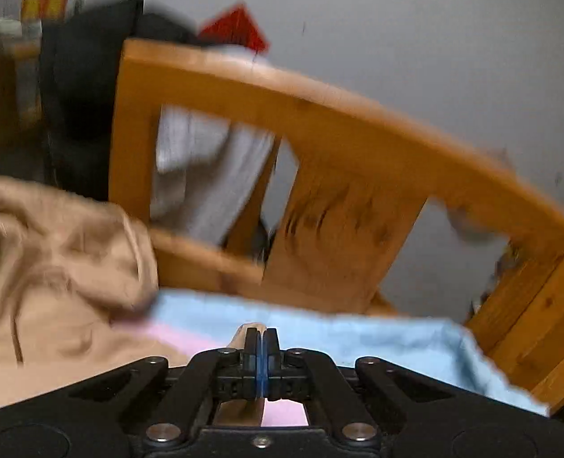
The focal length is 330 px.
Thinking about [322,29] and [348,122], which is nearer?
[348,122]

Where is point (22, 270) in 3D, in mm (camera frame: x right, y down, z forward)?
(-238, 34, 236)

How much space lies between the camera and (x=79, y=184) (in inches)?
23.68

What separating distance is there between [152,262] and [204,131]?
459 mm

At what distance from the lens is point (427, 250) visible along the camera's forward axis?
69.35 inches

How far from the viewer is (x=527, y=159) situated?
65.46 inches

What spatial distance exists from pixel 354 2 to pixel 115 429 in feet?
6.358

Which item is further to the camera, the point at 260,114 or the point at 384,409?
the point at 260,114

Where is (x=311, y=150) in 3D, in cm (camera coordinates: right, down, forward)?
(2.6, -6.9, 28.9)

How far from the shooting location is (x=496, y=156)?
5.615 feet

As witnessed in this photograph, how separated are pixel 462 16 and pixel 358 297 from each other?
187.5 centimetres

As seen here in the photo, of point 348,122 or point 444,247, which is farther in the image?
point 444,247

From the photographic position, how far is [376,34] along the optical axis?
5.004 feet

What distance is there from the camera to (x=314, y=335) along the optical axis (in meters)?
0.325

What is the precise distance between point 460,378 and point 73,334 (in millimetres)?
402

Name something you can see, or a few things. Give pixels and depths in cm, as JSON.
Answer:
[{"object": "light blue blanket", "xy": [370, 341], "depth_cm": 32.9}, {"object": "wooden bed rail", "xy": [347, 134], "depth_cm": 27.6}]

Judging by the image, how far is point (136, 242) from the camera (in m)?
0.299

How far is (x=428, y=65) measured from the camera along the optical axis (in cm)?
154.9
